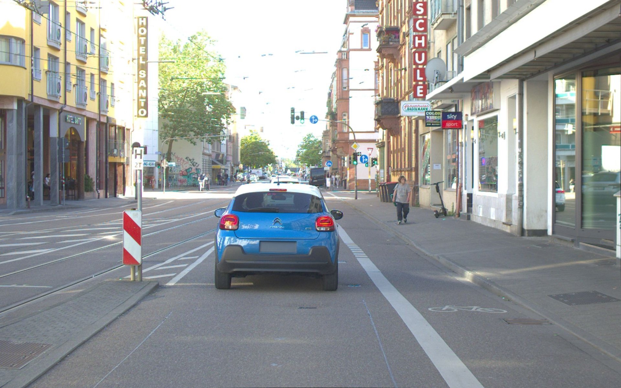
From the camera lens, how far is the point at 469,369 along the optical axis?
29.1 feet

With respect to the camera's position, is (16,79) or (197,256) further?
(16,79)

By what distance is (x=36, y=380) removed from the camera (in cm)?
815

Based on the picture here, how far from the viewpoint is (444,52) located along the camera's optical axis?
4401cm

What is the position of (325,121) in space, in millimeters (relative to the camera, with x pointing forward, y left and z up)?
(73848, -1153, 4559)

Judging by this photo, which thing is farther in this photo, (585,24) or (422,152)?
(422,152)

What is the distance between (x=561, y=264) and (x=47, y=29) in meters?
39.6

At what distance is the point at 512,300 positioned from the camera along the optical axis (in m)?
14.4

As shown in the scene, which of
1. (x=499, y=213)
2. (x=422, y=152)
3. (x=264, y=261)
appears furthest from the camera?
(x=422, y=152)

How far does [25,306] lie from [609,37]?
33.2 feet

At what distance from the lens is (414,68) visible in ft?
178

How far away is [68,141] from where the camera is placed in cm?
5832

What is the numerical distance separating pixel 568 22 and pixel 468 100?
19.7 metres

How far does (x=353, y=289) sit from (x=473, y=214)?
19.2 metres

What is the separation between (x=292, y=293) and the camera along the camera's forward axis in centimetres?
1488

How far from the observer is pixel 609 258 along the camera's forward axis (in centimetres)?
1859

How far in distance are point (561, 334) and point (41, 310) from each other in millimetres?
6008

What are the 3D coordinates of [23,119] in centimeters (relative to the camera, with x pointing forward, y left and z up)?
(4968, 1278, 316)

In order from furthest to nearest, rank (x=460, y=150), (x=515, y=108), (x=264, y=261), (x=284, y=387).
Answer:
(x=460, y=150), (x=515, y=108), (x=264, y=261), (x=284, y=387)

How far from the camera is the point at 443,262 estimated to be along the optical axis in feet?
70.5

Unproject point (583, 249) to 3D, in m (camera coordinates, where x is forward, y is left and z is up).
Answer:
(20.69, -5.14, -1.11)

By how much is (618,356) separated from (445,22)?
3025cm

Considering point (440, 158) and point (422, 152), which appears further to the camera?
point (422, 152)
